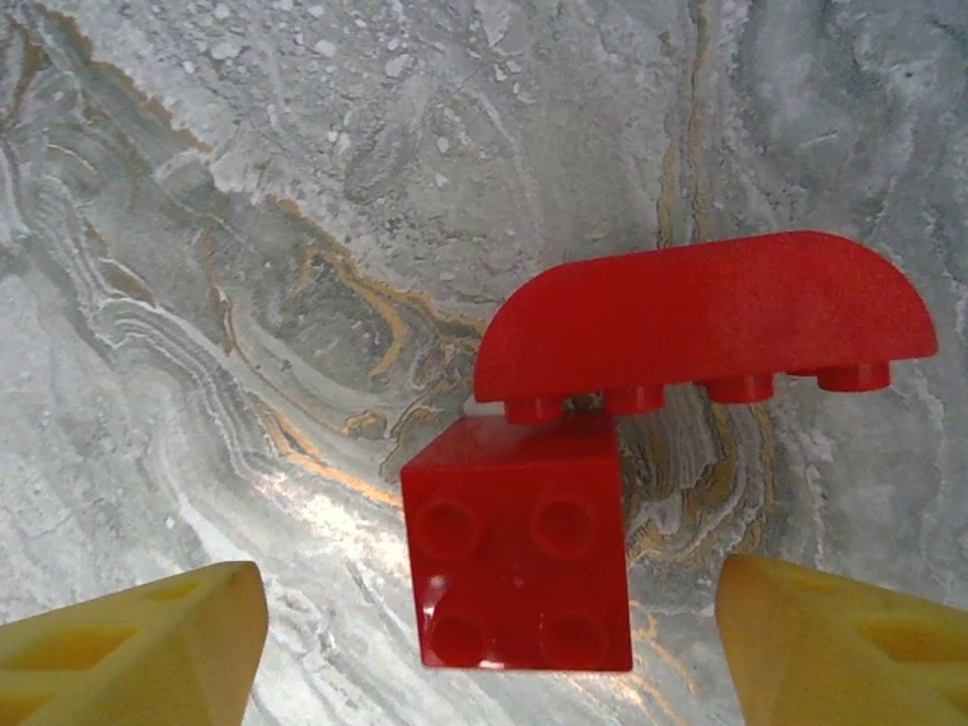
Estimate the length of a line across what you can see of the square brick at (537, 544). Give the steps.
Physical size ≈ 3.1 cm
Endpoints: (409, 552), (624, 539)
Size in the image = sqrt((624 - 409)^2 + (552 - 539)^2) = 215 px
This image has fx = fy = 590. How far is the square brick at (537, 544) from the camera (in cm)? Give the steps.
Depth = focal length * physical size / size in the image = 590 * 3.1 / 215 = 8.5 cm
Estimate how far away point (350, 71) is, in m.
0.119
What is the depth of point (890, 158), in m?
0.103
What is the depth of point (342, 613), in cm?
13.4
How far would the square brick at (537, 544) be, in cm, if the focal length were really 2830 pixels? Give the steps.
Depth = focal length * physical size / size in the image = 2830 * 3.1 / 215 = 40.8 cm
